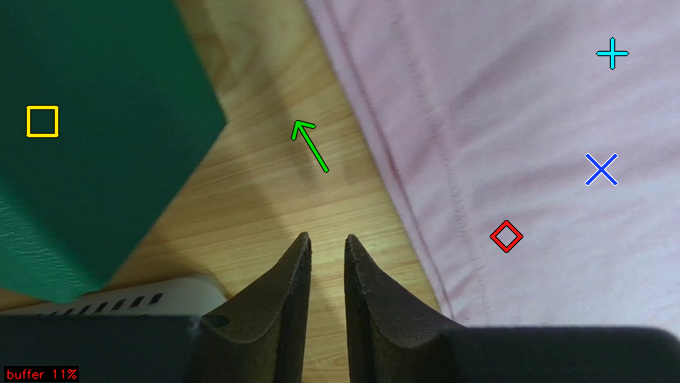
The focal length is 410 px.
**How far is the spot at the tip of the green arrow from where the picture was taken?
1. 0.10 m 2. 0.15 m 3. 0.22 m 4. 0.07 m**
2. 0.15 m

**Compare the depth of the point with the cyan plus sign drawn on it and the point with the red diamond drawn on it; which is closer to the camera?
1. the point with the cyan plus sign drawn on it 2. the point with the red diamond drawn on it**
1. the point with the cyan plus sign drawn on it

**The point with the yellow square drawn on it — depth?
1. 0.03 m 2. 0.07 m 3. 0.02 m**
2. 0.07 m

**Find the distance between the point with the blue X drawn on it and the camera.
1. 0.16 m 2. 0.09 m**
1. 0.16 m

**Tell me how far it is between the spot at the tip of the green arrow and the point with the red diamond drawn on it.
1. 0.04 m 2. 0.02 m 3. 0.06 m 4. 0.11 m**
4. 0.11 m

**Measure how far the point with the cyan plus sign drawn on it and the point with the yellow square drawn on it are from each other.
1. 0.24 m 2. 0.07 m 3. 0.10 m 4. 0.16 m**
4. 0.16 m

